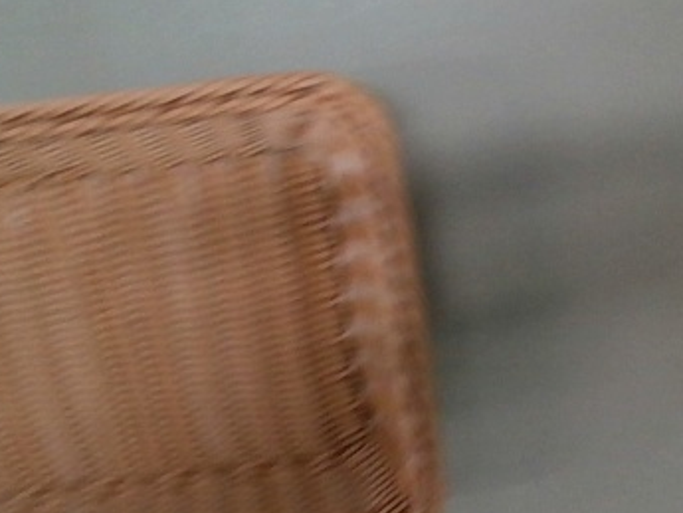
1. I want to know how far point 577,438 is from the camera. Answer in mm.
roughly 439 millimetres
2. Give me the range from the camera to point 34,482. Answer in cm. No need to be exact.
roughly 45 centimetres
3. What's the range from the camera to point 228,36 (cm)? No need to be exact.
roughly 39 centimetres
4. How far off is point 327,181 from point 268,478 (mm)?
roughly 170 millimetres
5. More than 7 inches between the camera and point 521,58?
yep
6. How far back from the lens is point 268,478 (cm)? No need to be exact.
roughly 43 centimetres
